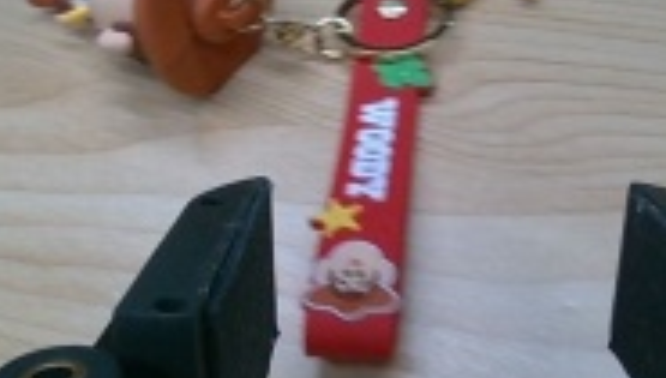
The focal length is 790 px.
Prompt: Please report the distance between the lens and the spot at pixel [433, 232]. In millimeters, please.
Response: 163 mm

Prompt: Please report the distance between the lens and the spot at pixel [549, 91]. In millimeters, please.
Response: 182 mm

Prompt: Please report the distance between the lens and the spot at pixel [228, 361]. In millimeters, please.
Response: 79 mm

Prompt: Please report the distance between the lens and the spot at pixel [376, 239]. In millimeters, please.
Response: 152 mm

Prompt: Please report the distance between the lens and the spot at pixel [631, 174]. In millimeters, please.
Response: 165 mm

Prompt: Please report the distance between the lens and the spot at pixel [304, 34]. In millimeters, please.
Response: 200 mm

